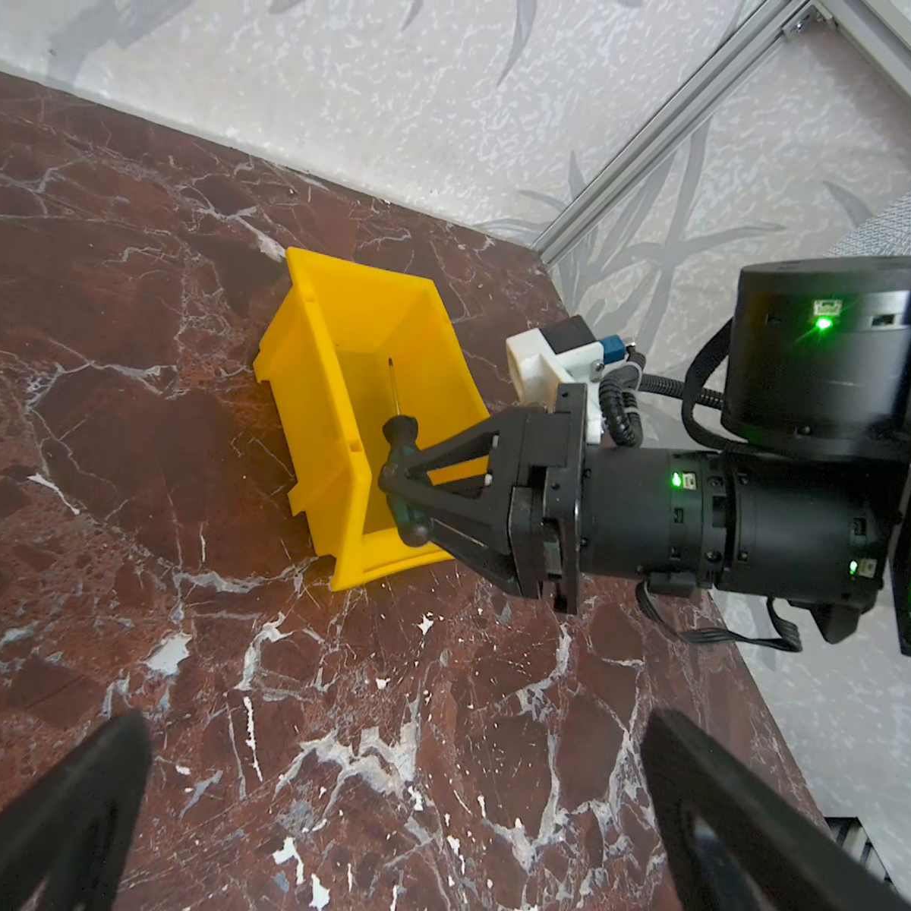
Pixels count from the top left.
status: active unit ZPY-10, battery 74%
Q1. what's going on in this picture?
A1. a black robot arm is gripping a dark-handled screwdriver at a yellow plastic bin on a reddish-brown marble-patterned surface.

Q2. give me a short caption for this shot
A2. robot gripper holding a screwdriver

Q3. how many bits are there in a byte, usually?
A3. eight bits

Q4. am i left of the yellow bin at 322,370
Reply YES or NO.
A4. NO

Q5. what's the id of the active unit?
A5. ZPY-10

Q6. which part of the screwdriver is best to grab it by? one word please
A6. handle

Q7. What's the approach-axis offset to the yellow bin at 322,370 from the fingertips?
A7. 8 in

